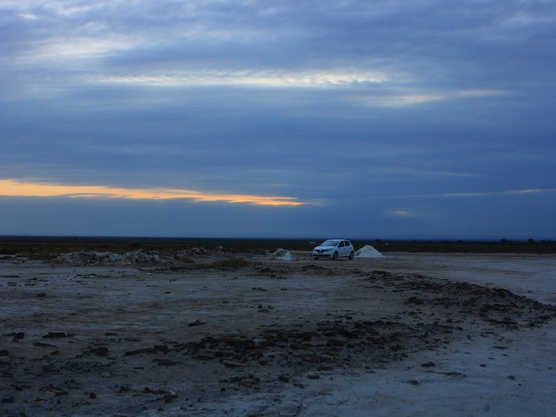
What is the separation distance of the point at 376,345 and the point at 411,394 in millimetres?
3197

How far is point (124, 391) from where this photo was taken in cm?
787

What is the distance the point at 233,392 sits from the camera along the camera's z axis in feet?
26.4

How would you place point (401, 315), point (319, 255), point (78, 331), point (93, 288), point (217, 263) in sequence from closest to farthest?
point (78, 331), point (401, 315), point (93, 288), point (217, 263), point (319, 255)

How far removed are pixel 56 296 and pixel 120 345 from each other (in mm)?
8860

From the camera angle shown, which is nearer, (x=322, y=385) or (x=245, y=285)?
(x=322, y=385)

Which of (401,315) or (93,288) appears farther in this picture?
(93,288)

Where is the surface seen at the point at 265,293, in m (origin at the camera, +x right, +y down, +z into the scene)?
(-0.43, 2.85, 20.92)

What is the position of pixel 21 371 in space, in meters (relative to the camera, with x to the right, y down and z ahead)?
(-3.58, 2.28, 8.61)

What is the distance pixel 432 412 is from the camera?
7427mm

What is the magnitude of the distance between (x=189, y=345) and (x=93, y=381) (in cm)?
250

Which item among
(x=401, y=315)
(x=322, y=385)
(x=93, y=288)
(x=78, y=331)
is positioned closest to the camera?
(x=322, y=385)

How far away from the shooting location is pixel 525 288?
83.8ft

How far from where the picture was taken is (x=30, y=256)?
149 feet

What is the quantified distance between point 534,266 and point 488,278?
50.7ft

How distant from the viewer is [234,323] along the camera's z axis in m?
13.6

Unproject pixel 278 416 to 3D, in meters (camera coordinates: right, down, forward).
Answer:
(0.00, 2.37, 7.06)

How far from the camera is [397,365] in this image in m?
10.0

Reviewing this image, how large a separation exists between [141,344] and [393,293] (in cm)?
1240

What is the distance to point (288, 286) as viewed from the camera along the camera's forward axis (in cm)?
2415

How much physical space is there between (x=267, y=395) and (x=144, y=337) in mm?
4447

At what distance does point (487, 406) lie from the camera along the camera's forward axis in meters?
7.75

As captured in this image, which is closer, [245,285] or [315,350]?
[315,350]
